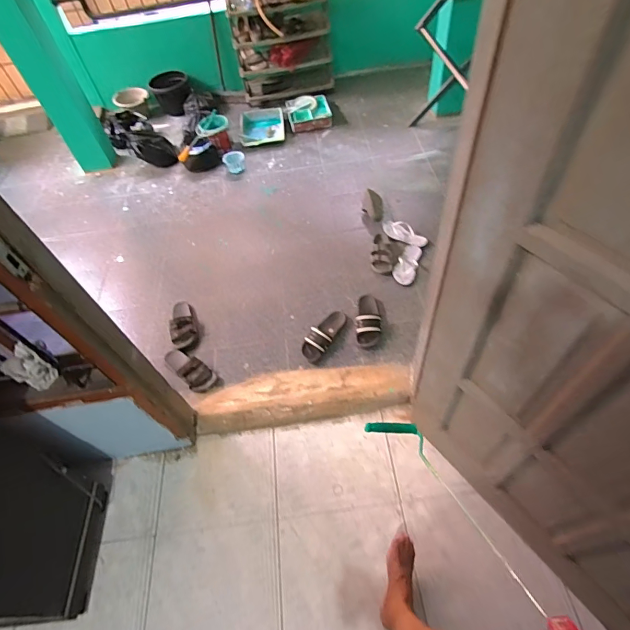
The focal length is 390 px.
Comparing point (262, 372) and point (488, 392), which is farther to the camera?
point (262, 372)

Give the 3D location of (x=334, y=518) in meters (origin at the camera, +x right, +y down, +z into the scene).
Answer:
(0.061, 0.648, 1.256)

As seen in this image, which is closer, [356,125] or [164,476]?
[164,476]

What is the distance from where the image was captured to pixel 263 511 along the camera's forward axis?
1.295 m

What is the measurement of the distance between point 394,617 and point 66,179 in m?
2.742

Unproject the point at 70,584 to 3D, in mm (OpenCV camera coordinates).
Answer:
(-722, 797, 1167)

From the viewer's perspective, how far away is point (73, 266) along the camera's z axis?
2001mm

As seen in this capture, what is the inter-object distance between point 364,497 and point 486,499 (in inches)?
14.60

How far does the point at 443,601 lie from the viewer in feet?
3.621

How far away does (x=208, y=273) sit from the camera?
1.907 m

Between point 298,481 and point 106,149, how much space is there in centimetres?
224.9

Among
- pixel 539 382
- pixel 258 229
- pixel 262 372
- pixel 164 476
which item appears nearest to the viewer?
pixel 539 382

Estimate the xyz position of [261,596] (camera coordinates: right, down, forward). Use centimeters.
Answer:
(-15.8, 83.1, 116.5)

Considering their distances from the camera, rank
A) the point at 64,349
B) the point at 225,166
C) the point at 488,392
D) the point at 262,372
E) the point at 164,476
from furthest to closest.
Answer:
the point at 225,166, the point at 262,372, the point at 164,476, the point at 64,349, the point at 488,392

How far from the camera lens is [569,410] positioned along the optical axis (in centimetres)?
71.9

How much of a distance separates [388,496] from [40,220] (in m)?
2.252

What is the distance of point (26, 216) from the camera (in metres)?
2.196

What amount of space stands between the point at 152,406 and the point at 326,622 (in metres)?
0.787

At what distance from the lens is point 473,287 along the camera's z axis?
28.73 inches

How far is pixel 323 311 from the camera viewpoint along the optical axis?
66.29 inches

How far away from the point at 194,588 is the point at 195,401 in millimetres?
593

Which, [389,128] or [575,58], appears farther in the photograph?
[389,128]

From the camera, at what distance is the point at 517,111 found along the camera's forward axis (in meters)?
0.489
